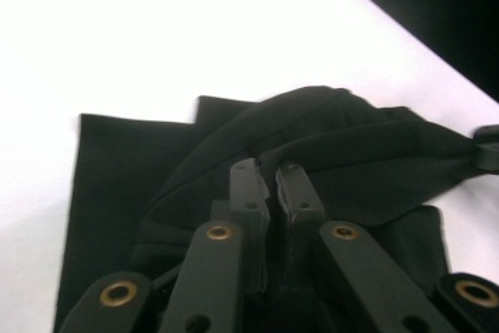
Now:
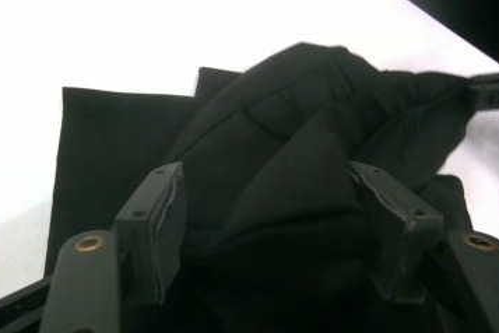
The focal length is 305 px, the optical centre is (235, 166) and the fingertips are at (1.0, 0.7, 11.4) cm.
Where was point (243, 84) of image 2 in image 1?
[249, 121]
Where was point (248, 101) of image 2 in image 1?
[252, 138]
